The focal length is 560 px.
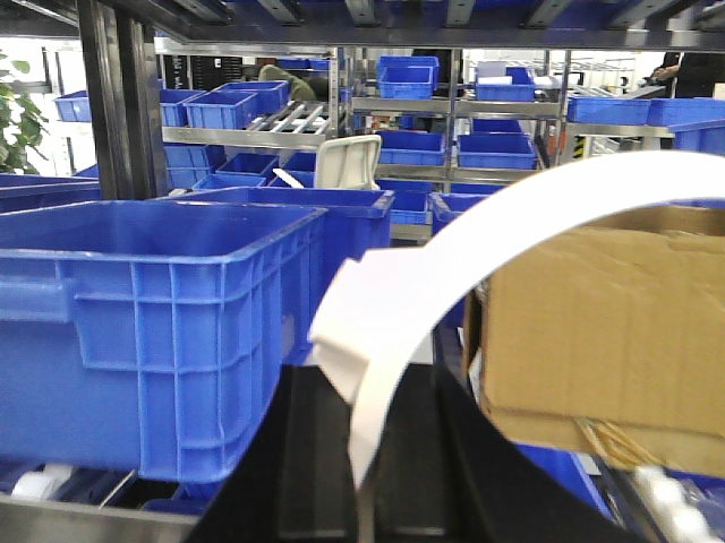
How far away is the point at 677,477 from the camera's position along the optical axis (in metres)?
0.467

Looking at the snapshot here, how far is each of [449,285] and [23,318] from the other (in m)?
0.366

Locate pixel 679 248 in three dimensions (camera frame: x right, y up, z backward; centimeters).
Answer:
(25.1, 0.3, -43.9)

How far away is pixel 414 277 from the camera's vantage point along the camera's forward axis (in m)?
0.107

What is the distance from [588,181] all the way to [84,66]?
3.409 ft

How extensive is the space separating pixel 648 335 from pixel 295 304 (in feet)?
1.113

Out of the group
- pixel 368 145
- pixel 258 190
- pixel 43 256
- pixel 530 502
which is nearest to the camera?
pixel 530 502

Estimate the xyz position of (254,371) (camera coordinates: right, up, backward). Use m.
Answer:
(-0.087, -0.098, -0.456)

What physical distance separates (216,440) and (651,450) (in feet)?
1.165

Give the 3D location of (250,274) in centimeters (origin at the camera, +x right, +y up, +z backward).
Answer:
(-8.2, -1.6, -41.4)

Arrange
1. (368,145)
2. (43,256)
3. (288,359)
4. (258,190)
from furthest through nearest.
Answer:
(368,145), (258,190), (288,359), (43,256)

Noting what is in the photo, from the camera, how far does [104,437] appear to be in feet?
1.321

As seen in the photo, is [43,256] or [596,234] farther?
[596,234]

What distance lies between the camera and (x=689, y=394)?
452 millimetres

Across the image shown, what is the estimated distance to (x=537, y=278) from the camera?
18.20 inches

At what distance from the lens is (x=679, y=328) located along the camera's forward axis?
446mm

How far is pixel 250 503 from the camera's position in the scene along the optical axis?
7.4 centimetres

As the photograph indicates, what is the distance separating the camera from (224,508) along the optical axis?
0.073 metres

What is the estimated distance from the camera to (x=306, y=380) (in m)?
0.104

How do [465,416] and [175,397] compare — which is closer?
[465,416]

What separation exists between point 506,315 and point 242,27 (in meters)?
0.869

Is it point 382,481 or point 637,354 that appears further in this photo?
point 637,354

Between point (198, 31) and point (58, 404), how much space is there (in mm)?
898
